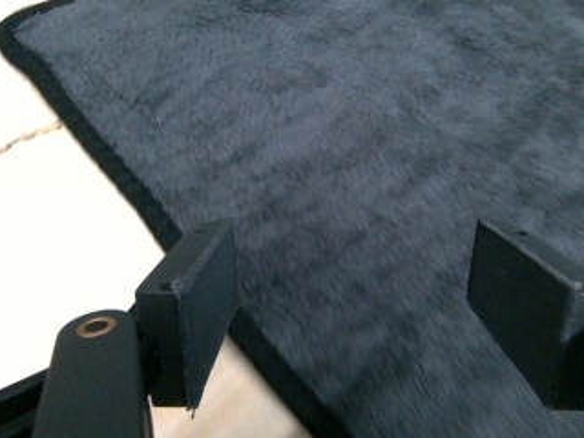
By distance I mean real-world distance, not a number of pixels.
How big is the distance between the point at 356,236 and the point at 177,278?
97 millimetres

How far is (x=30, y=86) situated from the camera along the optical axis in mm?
189

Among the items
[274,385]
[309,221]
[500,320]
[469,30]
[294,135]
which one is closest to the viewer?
[500,320]

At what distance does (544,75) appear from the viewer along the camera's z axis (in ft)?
0.696

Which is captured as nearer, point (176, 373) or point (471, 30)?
point (176, 373)

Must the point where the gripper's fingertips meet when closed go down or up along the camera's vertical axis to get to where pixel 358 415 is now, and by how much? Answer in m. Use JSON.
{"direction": "down", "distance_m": 0.055}

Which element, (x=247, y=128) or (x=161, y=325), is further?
(x=247, y=128)

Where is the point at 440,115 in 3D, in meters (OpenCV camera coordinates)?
(0.074, -0.051, 0.191)

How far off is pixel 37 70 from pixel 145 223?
100mm

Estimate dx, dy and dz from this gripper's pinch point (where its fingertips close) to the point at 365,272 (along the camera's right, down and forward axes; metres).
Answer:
(0.011, 0.013, 0.036)

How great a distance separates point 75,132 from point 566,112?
24.0 cm

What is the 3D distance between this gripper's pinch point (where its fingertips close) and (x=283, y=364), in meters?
0.049

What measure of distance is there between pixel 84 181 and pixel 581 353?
0.171 m

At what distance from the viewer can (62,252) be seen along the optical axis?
150 mm

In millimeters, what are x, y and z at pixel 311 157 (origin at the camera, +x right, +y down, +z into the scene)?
(9, -27, 173)

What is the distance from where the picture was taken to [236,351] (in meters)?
0.134

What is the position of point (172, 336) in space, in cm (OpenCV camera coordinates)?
(-2.0, 1.9, 6.7)

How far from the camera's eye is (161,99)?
18.7cm

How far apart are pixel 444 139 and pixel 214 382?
144 millimetres

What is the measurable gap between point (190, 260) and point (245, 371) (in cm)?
6.9

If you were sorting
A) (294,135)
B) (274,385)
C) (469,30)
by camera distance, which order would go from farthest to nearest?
(469,30), (294,135), (274,385)

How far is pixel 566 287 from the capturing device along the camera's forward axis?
6.7 centimetres

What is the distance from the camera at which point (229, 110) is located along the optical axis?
0.186m

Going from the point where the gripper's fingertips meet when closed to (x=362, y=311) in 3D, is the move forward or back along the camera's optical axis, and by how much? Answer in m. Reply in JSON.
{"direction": "forward", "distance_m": 0.029}

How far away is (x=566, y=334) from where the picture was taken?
2.63 inches

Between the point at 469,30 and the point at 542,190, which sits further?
the point at 469,30

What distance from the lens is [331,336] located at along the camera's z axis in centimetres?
13.7
